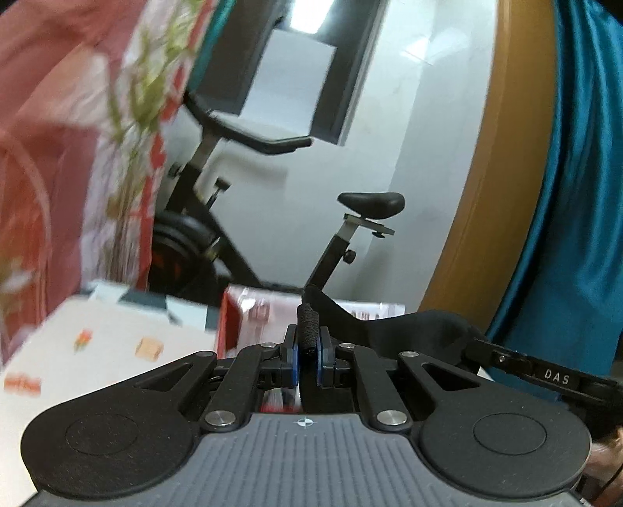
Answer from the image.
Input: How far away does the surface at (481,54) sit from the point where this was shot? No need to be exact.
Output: approximately 69 cm
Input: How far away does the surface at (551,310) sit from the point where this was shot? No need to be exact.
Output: approximately 60 cm
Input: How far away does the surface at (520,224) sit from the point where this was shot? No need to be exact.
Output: approximately 77 cm
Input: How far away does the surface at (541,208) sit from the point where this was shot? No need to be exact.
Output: approximately 73 cm
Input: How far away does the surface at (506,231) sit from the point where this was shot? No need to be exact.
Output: approximately 76 cm
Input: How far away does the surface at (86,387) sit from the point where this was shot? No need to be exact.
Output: approximately 27 cm
